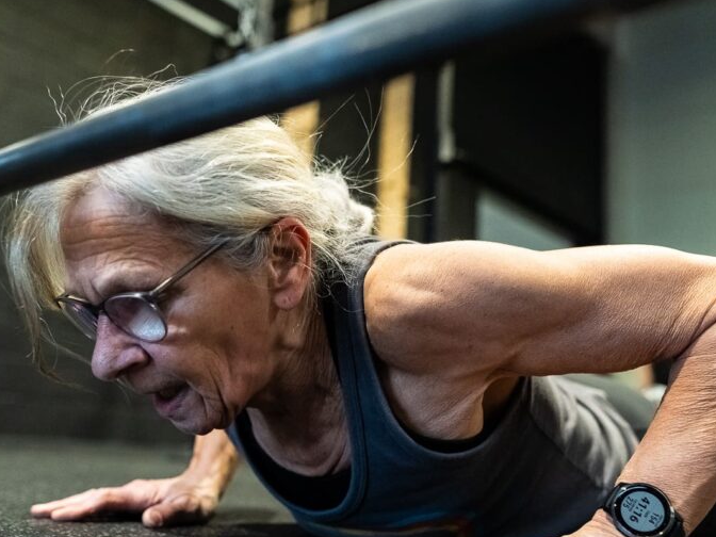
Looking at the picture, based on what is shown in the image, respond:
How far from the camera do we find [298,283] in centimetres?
95

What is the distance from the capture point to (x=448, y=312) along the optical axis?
2.76 feet

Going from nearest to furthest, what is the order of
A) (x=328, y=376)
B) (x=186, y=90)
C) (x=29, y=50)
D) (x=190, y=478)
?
(x=186, y=90), (x=328, y=376), (x=190, y=478), (x=29, y=50)

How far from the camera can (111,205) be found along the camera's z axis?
0.89m

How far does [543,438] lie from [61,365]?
2.64 m

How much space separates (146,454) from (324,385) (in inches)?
94.1

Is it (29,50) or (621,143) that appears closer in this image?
(29,50)

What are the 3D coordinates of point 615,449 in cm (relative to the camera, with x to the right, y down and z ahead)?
(40, 28, 123)

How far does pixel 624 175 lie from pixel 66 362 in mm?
4639

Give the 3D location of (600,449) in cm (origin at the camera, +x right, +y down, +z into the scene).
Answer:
(36, 27, 119)

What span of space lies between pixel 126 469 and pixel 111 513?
1.14 m

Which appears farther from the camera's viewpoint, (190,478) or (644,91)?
(644,91)

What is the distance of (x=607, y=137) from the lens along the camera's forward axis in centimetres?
652

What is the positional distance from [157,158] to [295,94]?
0.44 meters

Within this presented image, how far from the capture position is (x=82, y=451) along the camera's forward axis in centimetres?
290

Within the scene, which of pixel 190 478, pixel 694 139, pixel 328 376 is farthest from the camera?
pixel 694 139

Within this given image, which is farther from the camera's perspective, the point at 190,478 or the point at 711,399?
the point at 190,478

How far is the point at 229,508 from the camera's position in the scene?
1.55 metres

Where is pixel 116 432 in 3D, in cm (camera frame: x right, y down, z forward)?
(-110, 74, 356)

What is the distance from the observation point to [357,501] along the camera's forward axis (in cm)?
98

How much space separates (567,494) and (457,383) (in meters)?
0.35

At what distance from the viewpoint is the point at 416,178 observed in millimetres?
3724

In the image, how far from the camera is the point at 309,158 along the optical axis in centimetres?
107
